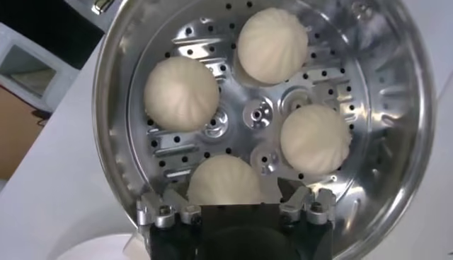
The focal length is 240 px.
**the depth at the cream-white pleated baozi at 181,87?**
approx. 20.4 cm

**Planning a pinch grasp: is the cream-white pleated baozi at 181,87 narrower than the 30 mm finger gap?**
no

